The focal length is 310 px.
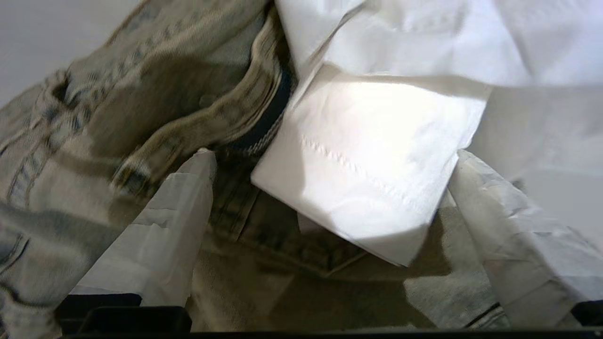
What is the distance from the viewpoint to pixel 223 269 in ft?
0.318

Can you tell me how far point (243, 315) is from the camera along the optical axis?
0.096 m

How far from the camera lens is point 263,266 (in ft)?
0.317

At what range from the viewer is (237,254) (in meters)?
0.097

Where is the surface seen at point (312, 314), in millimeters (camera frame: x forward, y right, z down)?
(96, 3, 44)

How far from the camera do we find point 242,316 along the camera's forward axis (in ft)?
0.314

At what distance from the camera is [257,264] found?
0.096m

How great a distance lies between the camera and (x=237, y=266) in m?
0.097

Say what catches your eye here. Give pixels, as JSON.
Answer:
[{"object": "denim", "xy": [141, 94]}]

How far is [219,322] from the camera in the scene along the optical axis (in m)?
0.096
